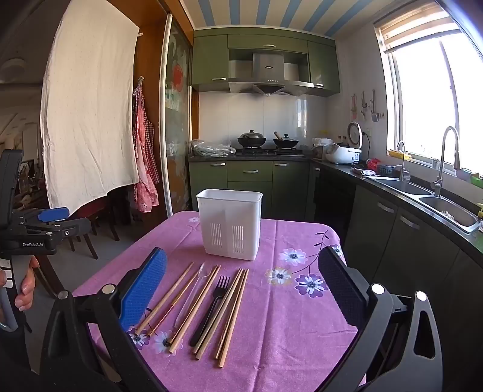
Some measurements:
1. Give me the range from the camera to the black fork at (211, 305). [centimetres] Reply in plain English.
Relative to the camera, the black fork at (211, 305) sits at a depth of 30.3 centimetres.
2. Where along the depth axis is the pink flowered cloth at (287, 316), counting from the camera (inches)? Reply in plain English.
The pink flowered cloth at (287, 316) appears at a camera distance of 10.8 inches.
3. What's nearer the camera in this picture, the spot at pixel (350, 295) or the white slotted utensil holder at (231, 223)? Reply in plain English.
Out of the spot at pixel (350, 295) and the white slotted utensil holder at (231, 223), closest to the camera is the spot at pixel (350, 295).
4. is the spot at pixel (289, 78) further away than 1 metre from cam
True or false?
True
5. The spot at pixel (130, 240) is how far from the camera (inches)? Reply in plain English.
The camera is separated from the spot at pixel (130, 240) by 68.9 inches.
